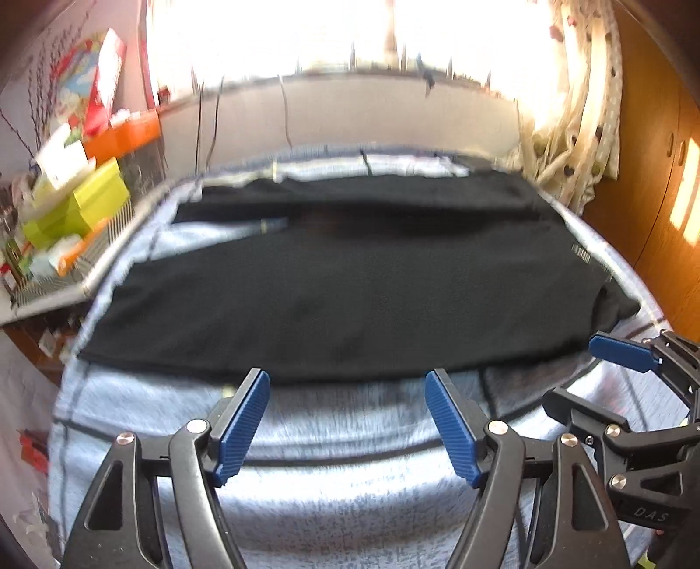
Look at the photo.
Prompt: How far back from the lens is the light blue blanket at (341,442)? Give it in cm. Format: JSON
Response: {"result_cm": 14.3}

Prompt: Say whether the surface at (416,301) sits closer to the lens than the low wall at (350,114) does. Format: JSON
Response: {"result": true}

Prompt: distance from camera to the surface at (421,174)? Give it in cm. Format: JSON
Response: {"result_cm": 41.9}

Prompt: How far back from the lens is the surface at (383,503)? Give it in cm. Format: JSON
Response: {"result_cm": 11.6}

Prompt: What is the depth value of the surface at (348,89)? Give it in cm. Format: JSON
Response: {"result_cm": 54.3}

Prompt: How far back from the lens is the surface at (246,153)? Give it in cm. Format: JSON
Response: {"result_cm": 62.5}

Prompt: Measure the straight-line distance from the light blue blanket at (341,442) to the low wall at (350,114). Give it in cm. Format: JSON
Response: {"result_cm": 73.3}

